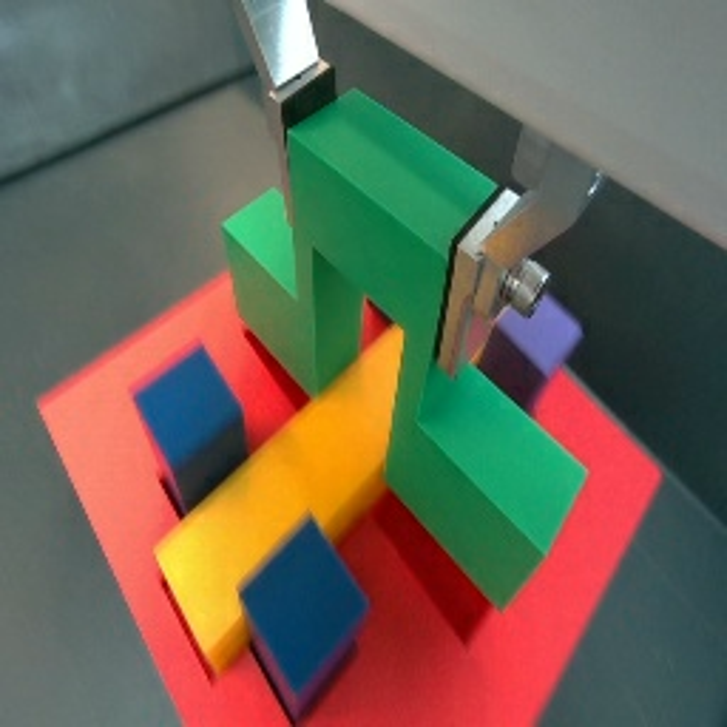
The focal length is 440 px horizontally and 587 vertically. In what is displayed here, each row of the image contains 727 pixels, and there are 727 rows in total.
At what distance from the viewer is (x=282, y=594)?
0.137 metres

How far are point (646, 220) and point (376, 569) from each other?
0.226m

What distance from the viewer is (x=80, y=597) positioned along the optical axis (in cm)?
22.9

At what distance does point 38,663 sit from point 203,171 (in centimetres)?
29.1

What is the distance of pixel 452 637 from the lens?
0.615 ft

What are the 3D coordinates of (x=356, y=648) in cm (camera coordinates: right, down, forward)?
(0.0, 8.8, 18.1)

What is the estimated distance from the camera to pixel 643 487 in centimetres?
23.0

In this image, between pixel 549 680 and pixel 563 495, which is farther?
pixel 549 680

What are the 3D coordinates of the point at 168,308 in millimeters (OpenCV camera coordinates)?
(-134, -29, 317)

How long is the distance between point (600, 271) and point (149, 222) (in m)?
0.337

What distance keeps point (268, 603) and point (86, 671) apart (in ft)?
0.474

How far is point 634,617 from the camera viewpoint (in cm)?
25.6

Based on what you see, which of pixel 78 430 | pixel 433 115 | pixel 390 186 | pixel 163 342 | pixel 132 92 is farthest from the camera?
pixel 132 92

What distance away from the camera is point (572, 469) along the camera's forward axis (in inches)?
5.60

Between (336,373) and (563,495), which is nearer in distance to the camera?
(563,495)

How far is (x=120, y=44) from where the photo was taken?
1.286 feet

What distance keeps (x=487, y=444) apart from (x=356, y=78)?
33.4 cm

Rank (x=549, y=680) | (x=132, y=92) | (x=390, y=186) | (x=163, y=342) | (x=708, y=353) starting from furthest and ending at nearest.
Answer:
(x=132, y=92), (x=708, y=353), (x=163, y=342), (x=549, y=680), (x=390, y=186)

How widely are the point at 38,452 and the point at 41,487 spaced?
0.057 feet

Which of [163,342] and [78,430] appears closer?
[78,430]

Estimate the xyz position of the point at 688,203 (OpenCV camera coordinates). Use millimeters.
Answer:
(47, -17, 61)

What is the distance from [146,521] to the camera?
0.647ft

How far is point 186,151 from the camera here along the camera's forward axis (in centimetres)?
39.4
